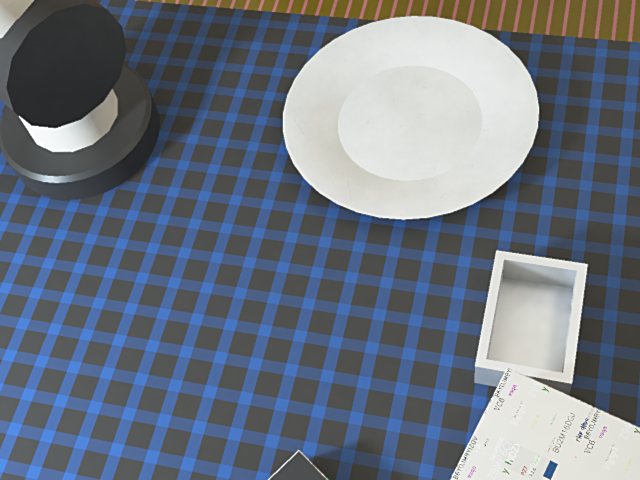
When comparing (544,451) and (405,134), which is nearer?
(544,451)

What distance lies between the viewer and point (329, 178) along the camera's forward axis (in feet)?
2.61

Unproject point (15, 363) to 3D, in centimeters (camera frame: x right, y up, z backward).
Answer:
(-24.6, -10.0, -76.1)

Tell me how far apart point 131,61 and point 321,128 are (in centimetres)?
21.6

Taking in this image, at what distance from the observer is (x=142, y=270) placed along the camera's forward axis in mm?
791

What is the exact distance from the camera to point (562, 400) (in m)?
0.62

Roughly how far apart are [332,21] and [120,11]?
0.718ft

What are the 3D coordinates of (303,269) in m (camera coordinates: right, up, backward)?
(-0.014, -0.024, -0.771)

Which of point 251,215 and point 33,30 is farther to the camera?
point 251,215

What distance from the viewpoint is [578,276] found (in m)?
0.70

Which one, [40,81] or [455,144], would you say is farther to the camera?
[455,144]

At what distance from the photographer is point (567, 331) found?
709mm

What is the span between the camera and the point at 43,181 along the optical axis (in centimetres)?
81.3

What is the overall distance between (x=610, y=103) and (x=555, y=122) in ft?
0.17

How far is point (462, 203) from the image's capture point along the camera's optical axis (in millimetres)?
763

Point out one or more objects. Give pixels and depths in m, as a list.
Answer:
- plate (410, 117): 0.831 m

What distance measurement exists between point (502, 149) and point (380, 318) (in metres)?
0.18

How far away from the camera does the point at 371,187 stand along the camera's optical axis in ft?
2.60
